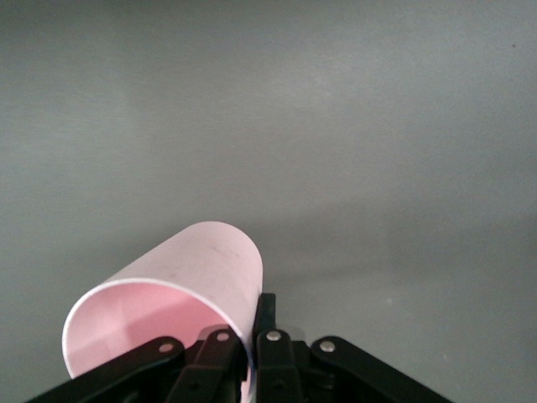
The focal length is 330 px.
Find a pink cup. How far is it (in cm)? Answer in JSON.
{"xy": [198, 281], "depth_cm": 11.5}
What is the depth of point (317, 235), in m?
0.304
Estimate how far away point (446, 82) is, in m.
0.282
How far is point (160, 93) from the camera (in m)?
0.285
